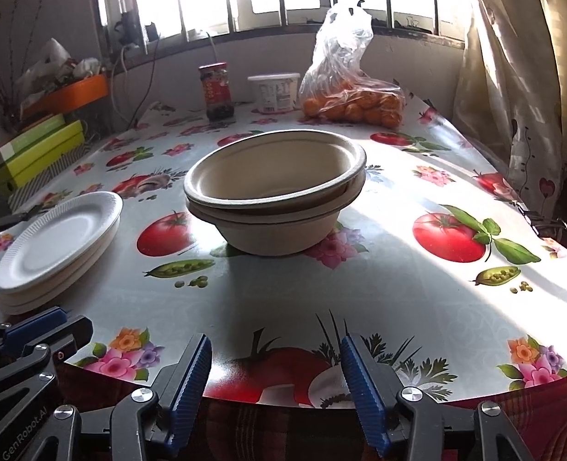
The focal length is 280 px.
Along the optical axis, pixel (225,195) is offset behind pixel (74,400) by 4.2 inches.
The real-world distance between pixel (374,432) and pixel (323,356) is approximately 2.9 inches.
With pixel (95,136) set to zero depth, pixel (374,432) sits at -25.8 inches.
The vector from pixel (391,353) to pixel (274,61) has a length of 30.0 inches.
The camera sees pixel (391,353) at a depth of 5.2 inches.
